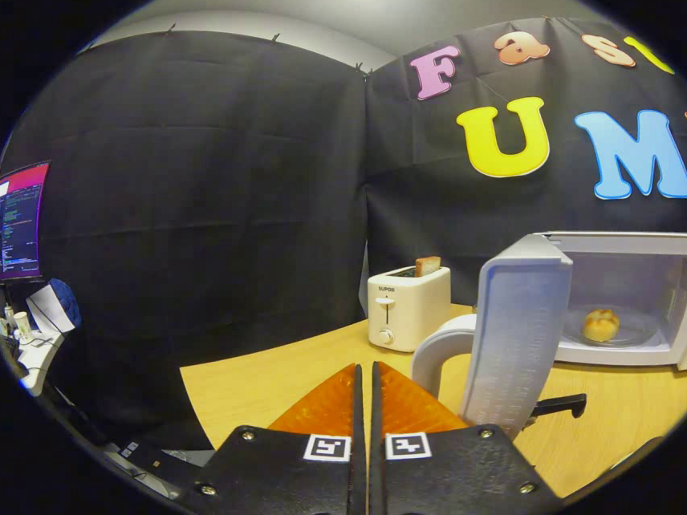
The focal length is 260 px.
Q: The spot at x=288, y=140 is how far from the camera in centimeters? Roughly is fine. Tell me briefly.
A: Estimated at 85 centimetres.
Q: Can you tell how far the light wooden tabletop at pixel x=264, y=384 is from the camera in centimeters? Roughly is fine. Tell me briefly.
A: Estimated at 40 centimetres.
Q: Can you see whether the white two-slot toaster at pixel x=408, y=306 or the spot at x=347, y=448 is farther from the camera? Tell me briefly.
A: The white two-slot toaster at pixel x=408, y=306, I'd say.
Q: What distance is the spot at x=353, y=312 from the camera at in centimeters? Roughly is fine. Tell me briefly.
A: The depth is 102 centimetres.
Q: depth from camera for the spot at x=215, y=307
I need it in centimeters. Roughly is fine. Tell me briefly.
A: It's about 74 centimetres away.
